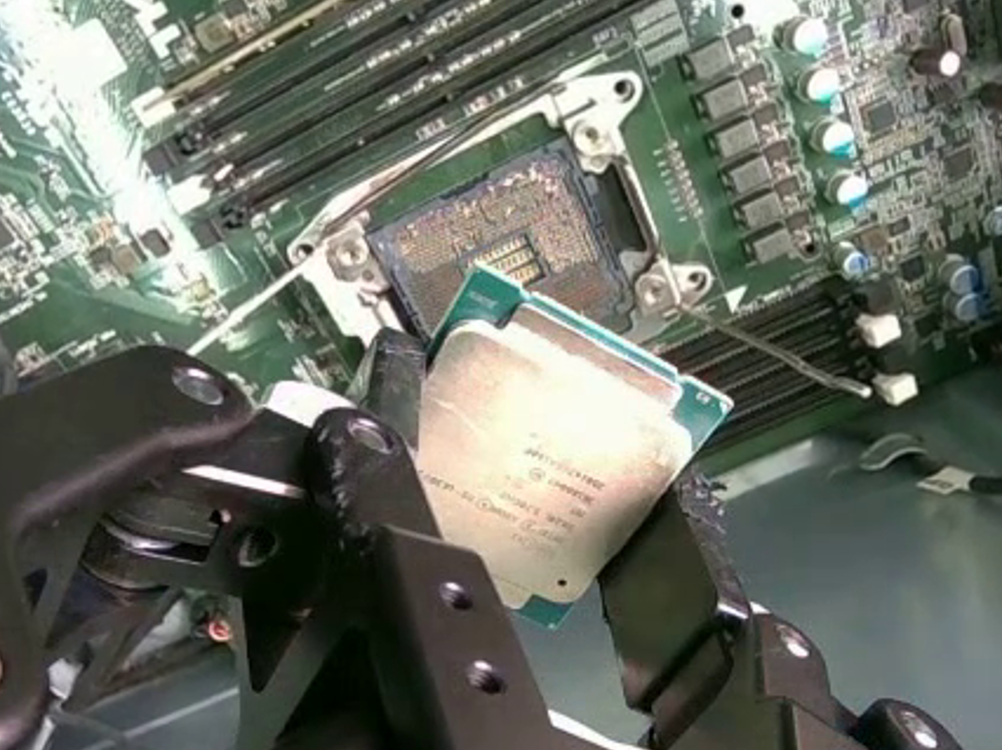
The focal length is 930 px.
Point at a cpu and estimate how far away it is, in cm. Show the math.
Location: (556, 469)
Endpoints: (422, 389), (645, 516)
Size in the image = sqrt((645 - 422)**2 + (516 - 389)**2) = 257 px
Actual size ~ 4.1 cm
Depth = focal length * actual size / size in the image = 930 * 4.1 / 257 = 14.8 cm
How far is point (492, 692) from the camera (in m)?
0.081
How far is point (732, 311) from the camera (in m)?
0.267
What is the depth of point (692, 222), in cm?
25.4
